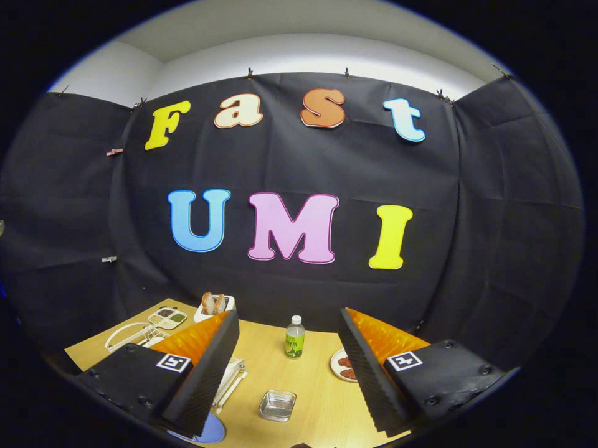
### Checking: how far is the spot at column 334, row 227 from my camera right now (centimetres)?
About 77.8 centimetres.

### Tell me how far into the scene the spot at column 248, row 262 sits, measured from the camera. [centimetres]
Approximately 80.9 centimetres.

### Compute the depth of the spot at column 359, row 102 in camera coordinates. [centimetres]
That's 74.4 centimetres.

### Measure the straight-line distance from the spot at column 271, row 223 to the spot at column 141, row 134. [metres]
1.027 metres

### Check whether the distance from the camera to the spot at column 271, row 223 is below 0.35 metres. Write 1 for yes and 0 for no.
0

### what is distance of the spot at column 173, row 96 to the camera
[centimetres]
The camera is 79.9 centimetres from the spot at column 173, row 96.

